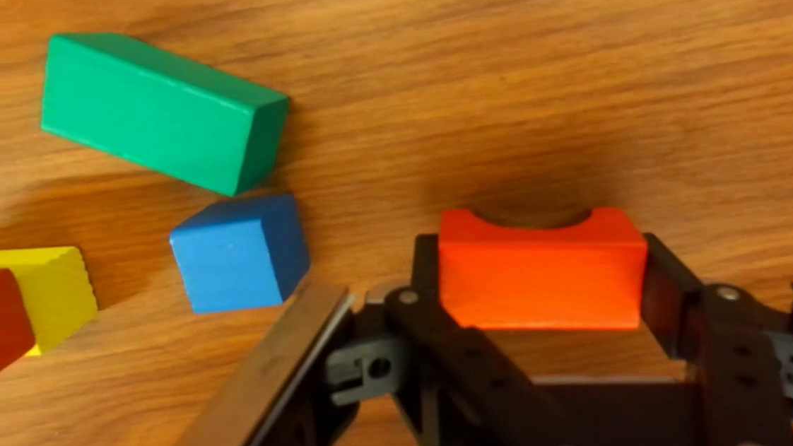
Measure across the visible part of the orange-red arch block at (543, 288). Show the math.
Physical size ~ 3.0 cm
Edge pixels: (543, 229), (543, 329)
Apparent size = 329 - 229 = 100 px
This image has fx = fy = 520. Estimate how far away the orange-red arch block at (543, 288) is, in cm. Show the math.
Depth = focal length * physical size / apparent size = 520 * 3.0 / 100 = 15.6 cm
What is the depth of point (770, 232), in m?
0.179
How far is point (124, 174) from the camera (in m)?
0.187
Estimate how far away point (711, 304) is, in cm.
11.3
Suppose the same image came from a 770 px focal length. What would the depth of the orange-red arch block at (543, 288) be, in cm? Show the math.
Depth = focal length * physical size / apparent size = 770 * 3.0 / 100 = 23.1 cm
